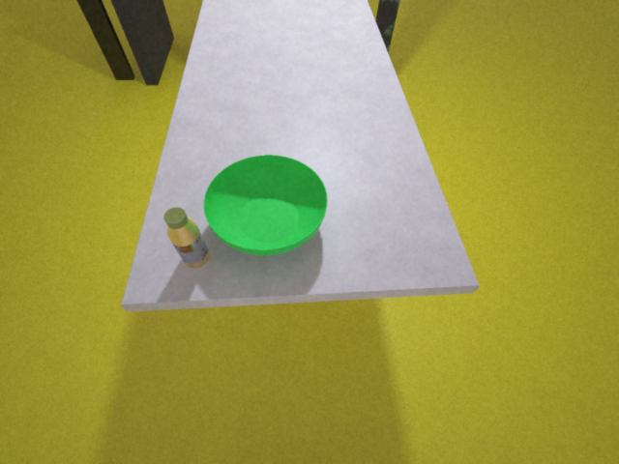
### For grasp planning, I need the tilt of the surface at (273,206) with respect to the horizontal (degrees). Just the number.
0

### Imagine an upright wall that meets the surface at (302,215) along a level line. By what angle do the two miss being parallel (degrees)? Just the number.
66

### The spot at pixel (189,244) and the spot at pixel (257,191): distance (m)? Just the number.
0.189

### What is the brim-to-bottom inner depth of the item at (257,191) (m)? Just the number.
0.058

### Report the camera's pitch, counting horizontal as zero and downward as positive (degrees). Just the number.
56

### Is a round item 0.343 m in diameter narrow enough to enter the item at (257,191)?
No

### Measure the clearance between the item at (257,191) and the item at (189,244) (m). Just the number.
0.017

